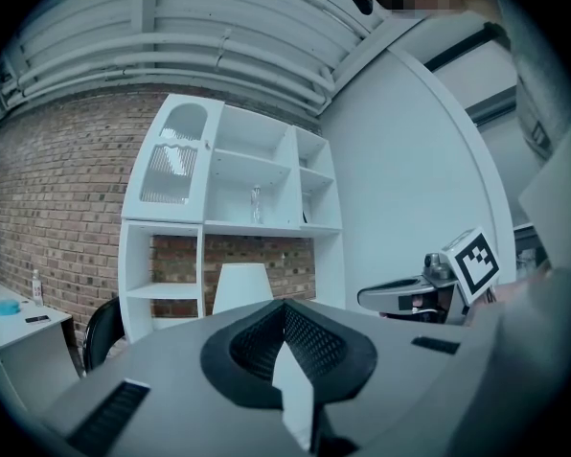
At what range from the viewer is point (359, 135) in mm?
1000

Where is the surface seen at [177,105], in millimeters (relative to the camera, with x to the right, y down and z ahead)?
(-497, -573, 443)

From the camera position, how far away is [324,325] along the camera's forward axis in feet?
0.229

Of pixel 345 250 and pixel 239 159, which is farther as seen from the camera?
pixel 345 250

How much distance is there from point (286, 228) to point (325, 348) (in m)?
0.567

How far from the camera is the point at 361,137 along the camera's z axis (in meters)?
0.985

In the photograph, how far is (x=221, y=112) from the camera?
0.546m

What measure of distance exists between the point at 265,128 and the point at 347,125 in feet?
2.722

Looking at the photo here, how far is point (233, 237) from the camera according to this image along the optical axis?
2.614ft

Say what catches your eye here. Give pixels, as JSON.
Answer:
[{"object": "lamp", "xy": [240, 287]}]

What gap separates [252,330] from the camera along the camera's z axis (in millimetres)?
69

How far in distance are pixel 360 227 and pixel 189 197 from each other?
42.45 inches

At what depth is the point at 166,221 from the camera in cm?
40.0

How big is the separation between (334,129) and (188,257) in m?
1.618

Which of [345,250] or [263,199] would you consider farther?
[345,250]

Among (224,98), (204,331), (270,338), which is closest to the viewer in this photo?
(204,331)

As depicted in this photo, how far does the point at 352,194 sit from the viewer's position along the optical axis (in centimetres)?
109.7

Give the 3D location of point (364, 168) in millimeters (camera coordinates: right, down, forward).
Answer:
(611, -460, 990)
